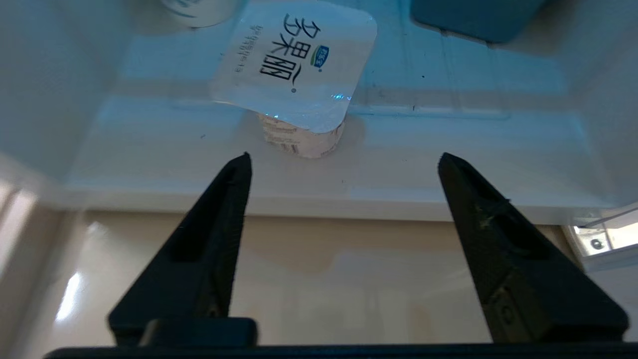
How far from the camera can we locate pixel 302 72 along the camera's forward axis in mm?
147

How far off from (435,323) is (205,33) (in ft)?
0.838

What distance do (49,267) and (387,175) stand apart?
236 mm

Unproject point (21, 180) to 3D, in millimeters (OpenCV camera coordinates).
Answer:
(-165, 0, 180)

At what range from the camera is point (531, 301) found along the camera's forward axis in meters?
0.072

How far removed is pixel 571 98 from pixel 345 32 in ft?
0.492

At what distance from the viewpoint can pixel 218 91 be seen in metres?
0.149

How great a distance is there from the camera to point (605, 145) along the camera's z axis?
0.578 ft

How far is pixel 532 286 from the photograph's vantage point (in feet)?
0.236

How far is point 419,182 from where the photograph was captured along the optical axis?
0.192 meters

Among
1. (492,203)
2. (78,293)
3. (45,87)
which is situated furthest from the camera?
(78,293)

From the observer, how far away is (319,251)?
0.223 meters

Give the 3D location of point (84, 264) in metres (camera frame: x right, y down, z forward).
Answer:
(-0.163, 0.058, 0.224)

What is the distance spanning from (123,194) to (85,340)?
9.8 cm

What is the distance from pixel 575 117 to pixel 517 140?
3.6 cm

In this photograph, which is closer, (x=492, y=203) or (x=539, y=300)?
(x=539, y=300)

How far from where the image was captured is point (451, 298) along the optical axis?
0.211 metres

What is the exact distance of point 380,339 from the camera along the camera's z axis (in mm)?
204

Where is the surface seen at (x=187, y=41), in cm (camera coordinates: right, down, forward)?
(-9.6, -10.1, 23.4)

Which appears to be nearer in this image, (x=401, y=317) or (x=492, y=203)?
(x=492, y=203)

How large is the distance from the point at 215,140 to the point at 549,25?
22.7 centimetres

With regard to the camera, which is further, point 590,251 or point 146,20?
point 146,20

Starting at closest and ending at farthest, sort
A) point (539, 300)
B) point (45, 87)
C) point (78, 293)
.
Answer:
point (539, 300) → point (45, 87) → point (78, 293)
